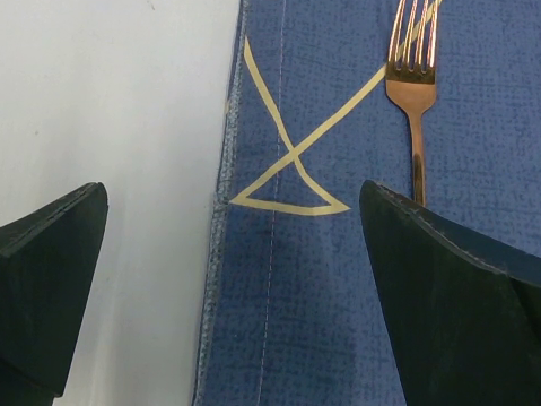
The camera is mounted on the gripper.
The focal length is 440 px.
**Question:** Quick sanity check: is the fork closer than 18 cm to the end effector tips? (yes/no)
**Answer:** yes

**Question:** Exercise: find the lateral displacement from the fingertips to the blue cloth placemat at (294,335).
**Answer:** right 2.4 cm

